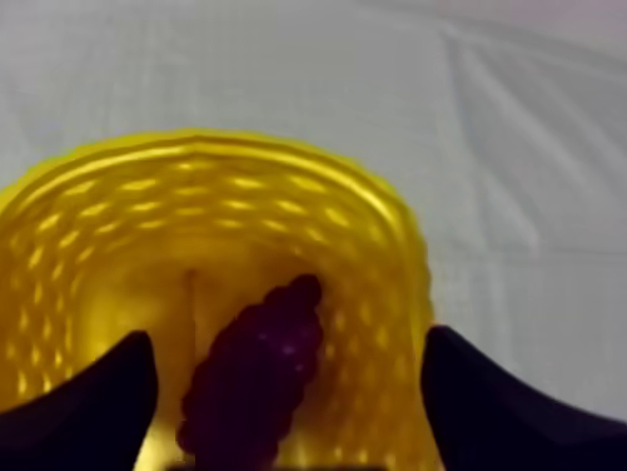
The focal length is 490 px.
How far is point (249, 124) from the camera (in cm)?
30.3
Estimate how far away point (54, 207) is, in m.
0.18
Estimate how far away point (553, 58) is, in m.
0.38
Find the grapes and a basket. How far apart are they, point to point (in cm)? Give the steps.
Grapes: pixel (250, 370), depth ~ 21.1 cm
Basket: pixel (64, 251), depth ~ 21.2 cm
Offset in the image plane ~ 10.5 cm
Depth offset = 21.2 - 21.1 = 0.1 cm
Straight-line distance = sqrt(offset in the image plane**2 + depth offset**2) = sqrt(10.5**2 + 0.1**2) = 10.5 cm
